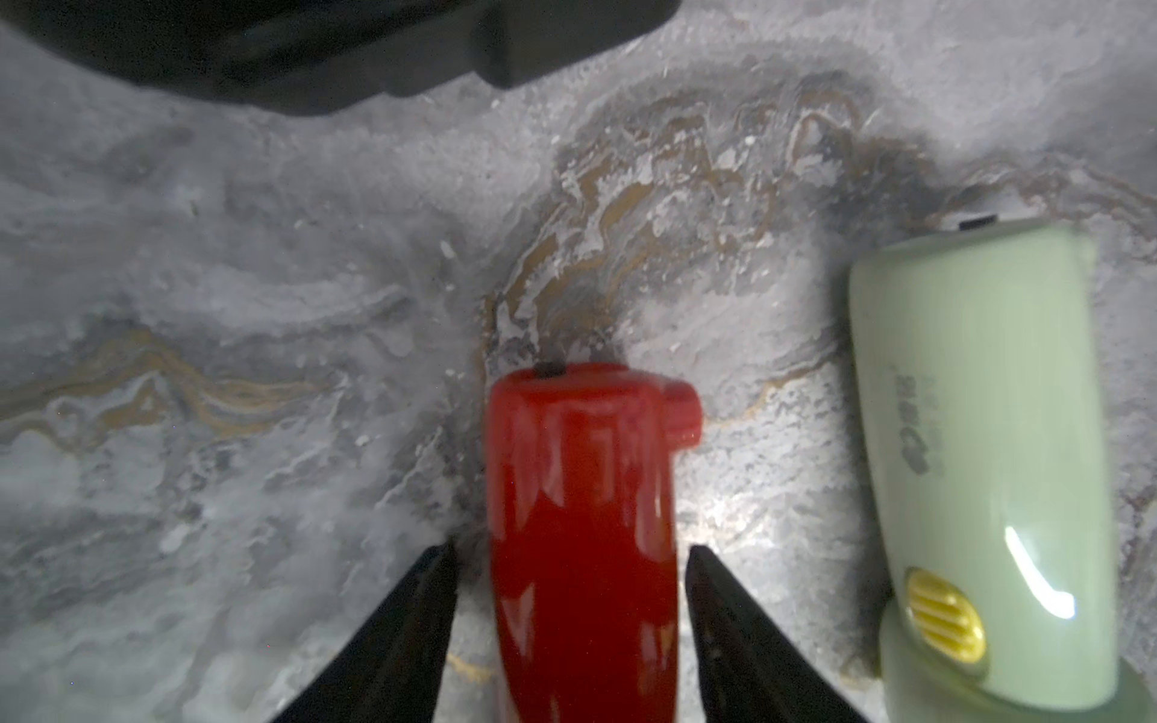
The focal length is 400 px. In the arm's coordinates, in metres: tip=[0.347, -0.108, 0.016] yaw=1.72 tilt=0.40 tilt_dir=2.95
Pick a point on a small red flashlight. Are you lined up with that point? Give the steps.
Small red flashlight: at (583, 501)
Where the gripper would land: (570, 570)
Offset right in the image: about -0.001 m
Offset up in the image: about 0.027 m
Image right, in the arm's axes = (cos(yaw), sin(yaw)) = (cos(1.72), sin(1.72)) = (-0.149, 0.989)
Image up, in the arm's axes = (-sin(yaw), cos(yaw)) = (-0.989, -0.149)
Move = offset right * image right + offset up * image up = -0.001 * (-0.149, 0.989) + 0.027 * (-0.989, -0.149) = (-0.027, -0.005) m
Target = tip + move = (0.347, -0.108) + (-0.027, -0.005) = (0.320, -0.113) m
Distance to move = sqrt((-0.027)^2 + (-0.005)^2) = 0.027 m
Lined up (within 0.02 m)? 0.027 >= 0.02, so no
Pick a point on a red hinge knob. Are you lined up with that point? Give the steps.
Red hinge knob: at (679, 420)
Where the gripper would land: (570, 570)
Offset right in the image: about 0.018 m
Offset up in the image: about 0.039 m
Image right, in the arm's axes = (cos(yaw), sin(yaw)) = (cos(1.72), sin(1.72)) = (-0.149, 0.989)
Image up, in the arm's axes = (-sin(yaw), cos(yaw)) = (-0.989, -0.149)
Move = offset right * image right + offset up * image up = 0.018 * (-0.149, 0.989) + 0.039 * (-0.989, -0.149) = (-0.041, 0.012) m
Target = tip + move = (0.347, -0.108) + (-0.041, 0.012) = (0.306, -0.096) m
Distance to move = sqrt((-0.041)^2 + 0.012^2) = 0.043 m
Lined up (within 0.02 m)? 0.043 >= 0.02, so no
